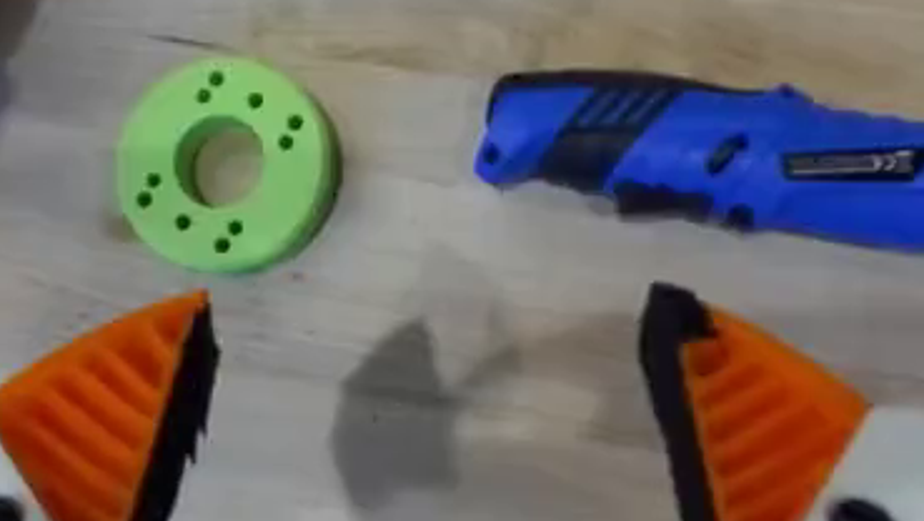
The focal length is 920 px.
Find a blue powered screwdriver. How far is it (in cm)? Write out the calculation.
Position in the image: (770, 171)
Opposite edges: (784, 231), (802, 94)
Size in the image = √((802 - 784)² + (231 - 94)²) = 138 px
True size ≈ 4.9 cm
Distance = focal length × true size / size in the image = 920 × 4.9 / 138 = 32.7 cm
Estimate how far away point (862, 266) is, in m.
0.35
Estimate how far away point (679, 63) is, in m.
0.37
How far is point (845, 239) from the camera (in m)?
0.33
